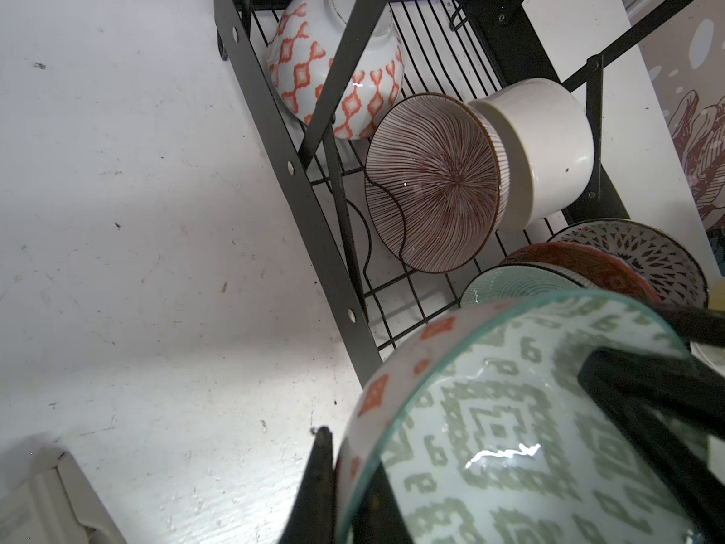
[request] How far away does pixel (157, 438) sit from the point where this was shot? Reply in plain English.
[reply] It's about 18 cm away.
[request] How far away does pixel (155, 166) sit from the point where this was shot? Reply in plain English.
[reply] It's about 21 cm away.
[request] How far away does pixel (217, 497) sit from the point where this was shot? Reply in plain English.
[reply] It's about 19 cm away.
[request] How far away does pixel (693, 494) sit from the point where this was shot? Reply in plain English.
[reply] It's about 9 cm away.
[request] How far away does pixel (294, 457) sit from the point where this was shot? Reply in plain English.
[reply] It's about 21 cm away.
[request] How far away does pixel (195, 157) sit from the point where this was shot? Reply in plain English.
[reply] It's about 22 cm away.
